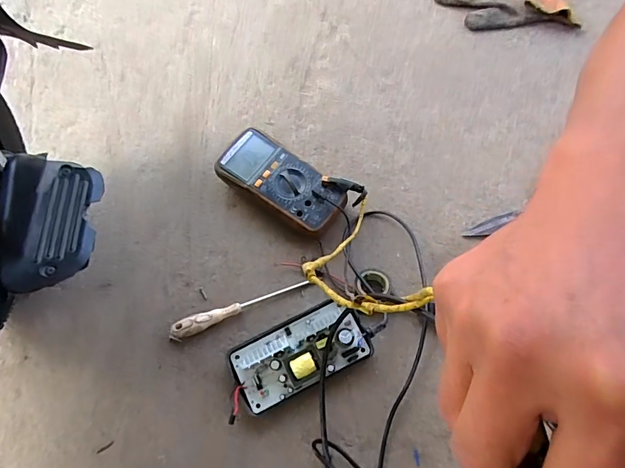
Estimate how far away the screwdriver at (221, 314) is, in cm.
57.2
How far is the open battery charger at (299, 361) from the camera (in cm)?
53.6
